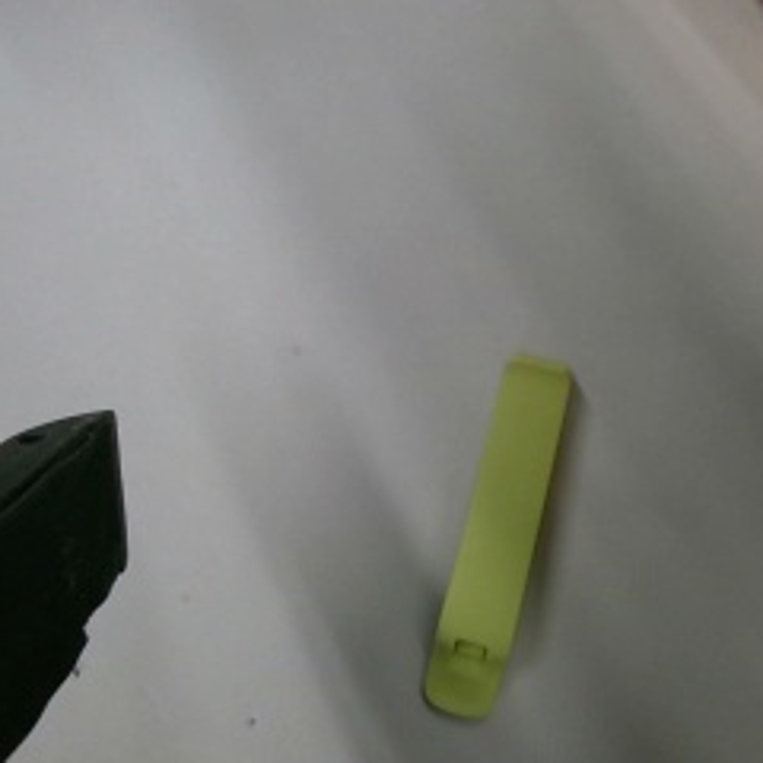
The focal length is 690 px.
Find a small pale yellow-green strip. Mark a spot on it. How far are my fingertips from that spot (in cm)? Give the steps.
Where the fingertips would meet: pixel (444, 421), depth ≈ 11.2 cm
Small pale yellow-green strip: pixel (497, 535), depth ≈ 12.4 cm
Ahead = object depth - fingertip depth = 12.4 - 11.2 = 1.2 cm
Right of the fingertips ≈ 1.0 cm
Down from the fingertips ≈ 2.1 cm
Total distance = √(ahead² + right² + down²) = √(1.2² + 1.0² + 2.1²) = 2.6 cm
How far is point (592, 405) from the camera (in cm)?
13.8
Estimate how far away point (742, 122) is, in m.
0.151
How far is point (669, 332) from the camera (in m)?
0.141
